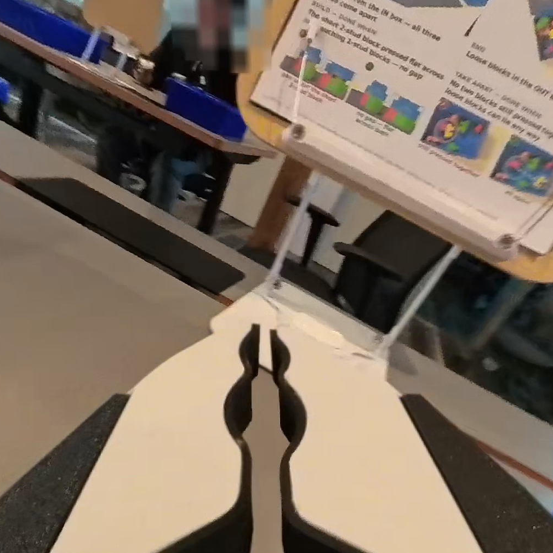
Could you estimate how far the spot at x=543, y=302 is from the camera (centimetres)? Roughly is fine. 302 cm
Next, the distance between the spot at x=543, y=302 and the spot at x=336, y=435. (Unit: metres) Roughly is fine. 3.45 m
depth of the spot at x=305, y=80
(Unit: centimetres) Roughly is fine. 41 cm
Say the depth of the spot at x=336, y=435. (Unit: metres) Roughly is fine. 0.08 m
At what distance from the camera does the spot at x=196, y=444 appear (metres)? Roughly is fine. 0.08 m
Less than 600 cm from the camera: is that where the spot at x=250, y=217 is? Yep
